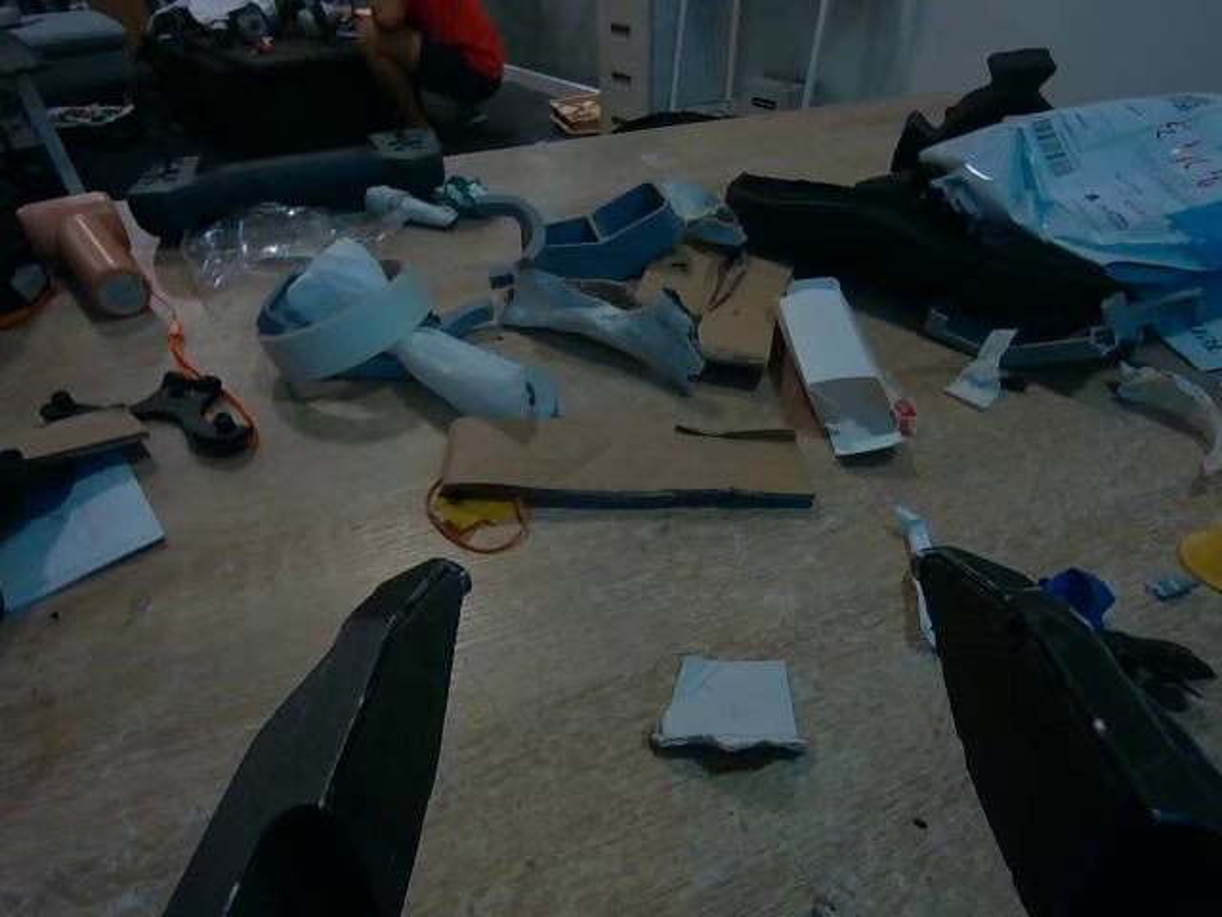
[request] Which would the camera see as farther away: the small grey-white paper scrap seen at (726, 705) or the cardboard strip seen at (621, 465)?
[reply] The cardboard strip.
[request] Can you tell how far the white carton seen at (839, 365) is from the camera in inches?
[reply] 13.3 in.
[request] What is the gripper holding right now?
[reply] Nothing; its jaws are open and empty.
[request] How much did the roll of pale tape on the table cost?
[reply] I can't tell its price from the photo.
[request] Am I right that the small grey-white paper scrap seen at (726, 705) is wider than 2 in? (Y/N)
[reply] N.
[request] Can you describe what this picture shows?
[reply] A dark two-jawed gripper is held open over a wooden table strewn with cardboard pieces, torn packaging, plastic bags and other odds and ends, with a person in a red top in the background.
